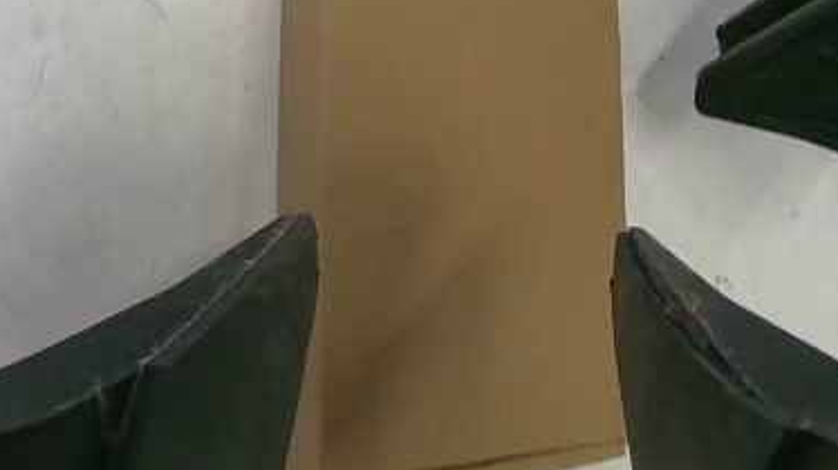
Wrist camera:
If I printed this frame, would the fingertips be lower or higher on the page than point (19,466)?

Higher

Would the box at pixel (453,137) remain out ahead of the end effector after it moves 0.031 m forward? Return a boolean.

True

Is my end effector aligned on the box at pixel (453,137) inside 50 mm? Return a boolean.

True

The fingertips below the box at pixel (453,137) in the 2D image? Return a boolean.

True

